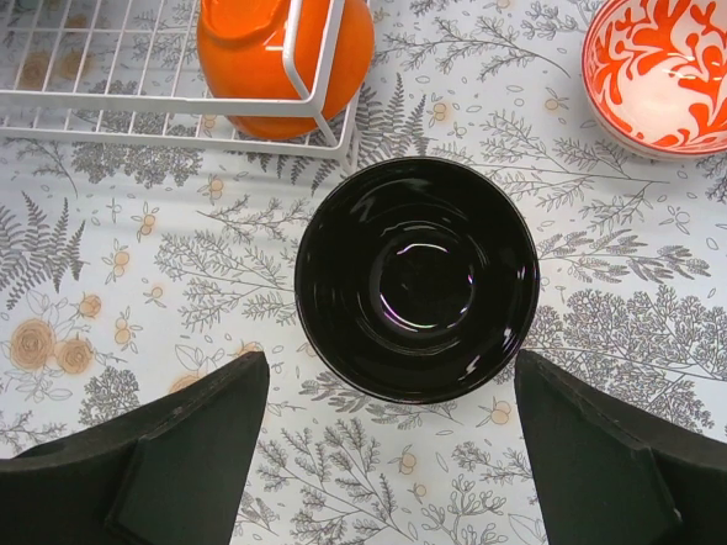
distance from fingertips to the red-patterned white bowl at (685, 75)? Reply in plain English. Straight-line range from the fingertips to the red-patterned white bowl at (685, 75): 29.5 cm.
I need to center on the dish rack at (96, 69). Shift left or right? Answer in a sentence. To line up with the dish rack at (96, 69), the gripper must shift left.
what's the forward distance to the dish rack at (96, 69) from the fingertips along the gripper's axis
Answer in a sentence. Along the tool axis, the dish rack at (96, 69) sits beyond the tool tip by 32.8 cm.
